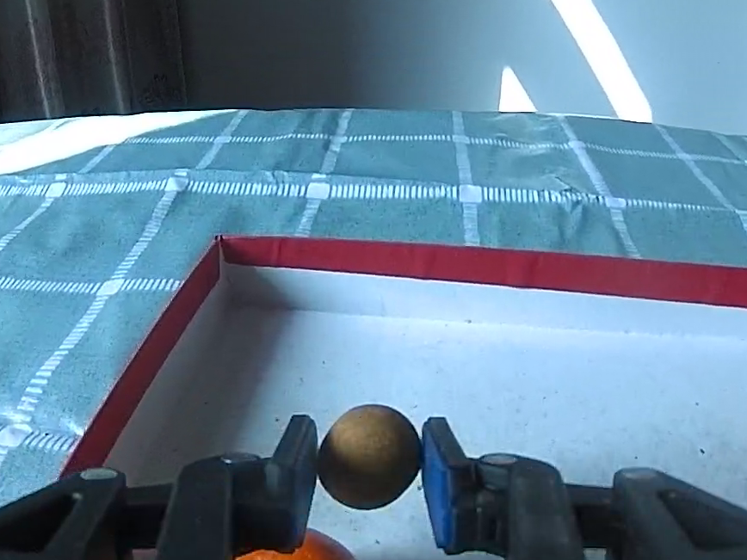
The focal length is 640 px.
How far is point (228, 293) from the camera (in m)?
0.28
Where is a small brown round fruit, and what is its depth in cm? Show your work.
Position in the image: (369, 458)
Edges: (330, 495), (407, 419)
Size in pixels = √((407 - 330)² + (495 - 419)²) = 108 px
True size ≈ 2.3 cm
Depth = focal length · true size / size in pixels = 640 · 2.3 / 108 = 13.6 cm
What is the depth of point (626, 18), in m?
0.89
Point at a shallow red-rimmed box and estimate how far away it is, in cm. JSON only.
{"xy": [528, 257], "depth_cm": 26.2}
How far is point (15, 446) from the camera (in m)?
0.21
